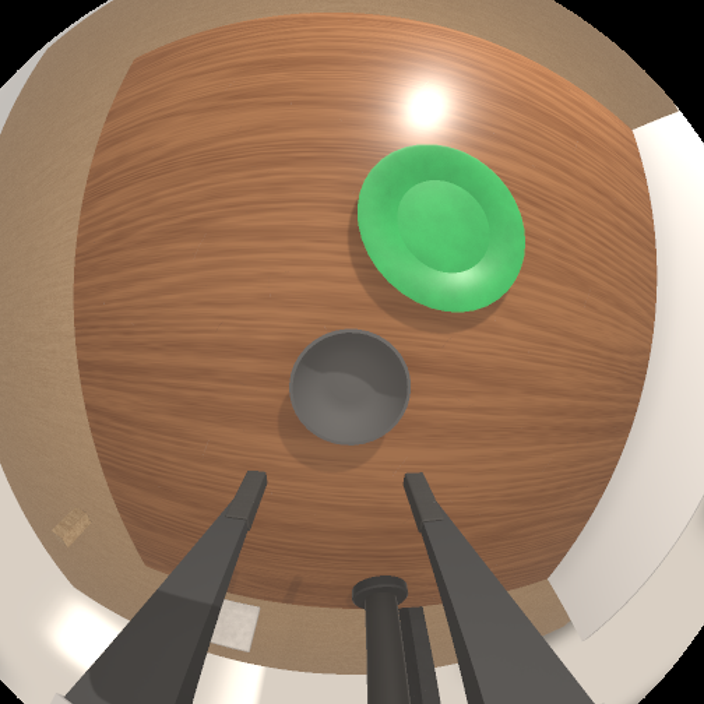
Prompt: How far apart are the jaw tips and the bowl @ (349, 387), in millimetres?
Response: 143

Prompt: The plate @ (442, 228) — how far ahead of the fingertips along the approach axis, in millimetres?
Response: 139

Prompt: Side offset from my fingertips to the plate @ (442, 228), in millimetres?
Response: 97 right

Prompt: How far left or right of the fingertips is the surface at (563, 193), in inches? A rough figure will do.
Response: 11 right

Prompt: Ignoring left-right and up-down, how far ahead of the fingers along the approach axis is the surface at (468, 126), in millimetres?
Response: 141

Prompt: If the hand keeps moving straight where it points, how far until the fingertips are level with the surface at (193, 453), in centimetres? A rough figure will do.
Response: 15

